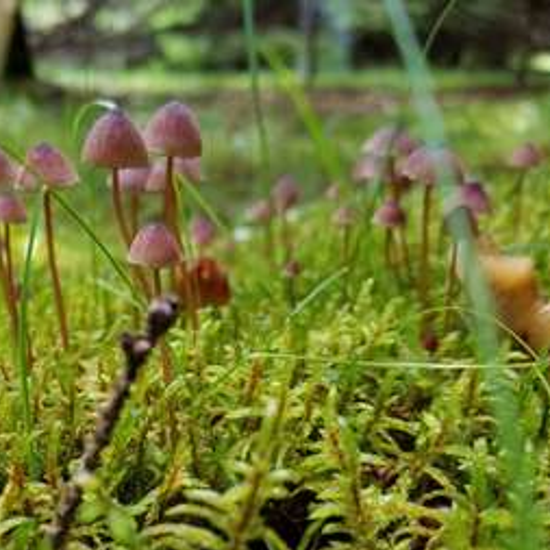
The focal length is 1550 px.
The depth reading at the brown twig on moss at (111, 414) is 16 cm.
